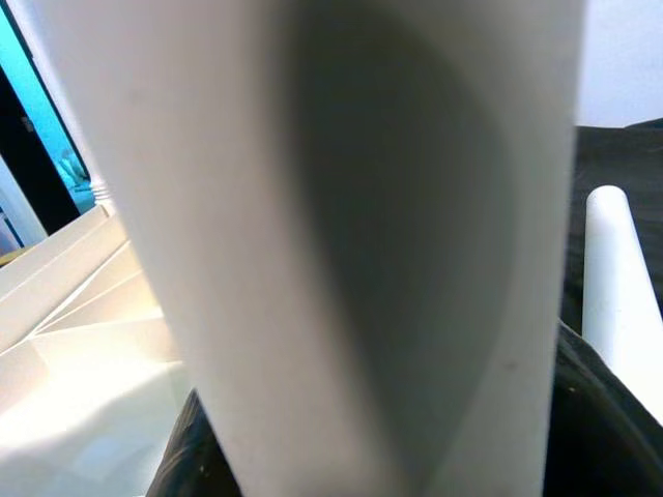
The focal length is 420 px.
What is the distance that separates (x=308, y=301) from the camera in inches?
1.69

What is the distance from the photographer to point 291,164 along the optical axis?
0.038 metres

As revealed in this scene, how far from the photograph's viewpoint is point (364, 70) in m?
0.035

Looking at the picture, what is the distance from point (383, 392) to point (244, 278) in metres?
0.020

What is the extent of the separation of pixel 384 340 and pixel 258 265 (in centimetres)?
1.5

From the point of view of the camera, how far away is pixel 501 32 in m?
0.039

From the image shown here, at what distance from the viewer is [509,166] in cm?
4.2

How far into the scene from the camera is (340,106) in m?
0.036

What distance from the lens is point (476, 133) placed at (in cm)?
3.9

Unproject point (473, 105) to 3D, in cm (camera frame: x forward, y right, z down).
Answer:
(3.8, 1.3, -1.3)

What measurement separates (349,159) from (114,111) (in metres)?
0.025

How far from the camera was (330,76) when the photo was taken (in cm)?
3.6

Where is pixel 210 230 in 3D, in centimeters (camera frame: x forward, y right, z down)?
(4.2, -1.2, -0.1)

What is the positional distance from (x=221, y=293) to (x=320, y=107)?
0.022 meters

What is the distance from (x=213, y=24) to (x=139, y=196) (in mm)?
19

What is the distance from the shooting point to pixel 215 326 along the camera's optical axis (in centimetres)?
4.7

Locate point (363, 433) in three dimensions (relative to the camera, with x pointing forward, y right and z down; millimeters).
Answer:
(49, 4, 22)

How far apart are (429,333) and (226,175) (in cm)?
2.6
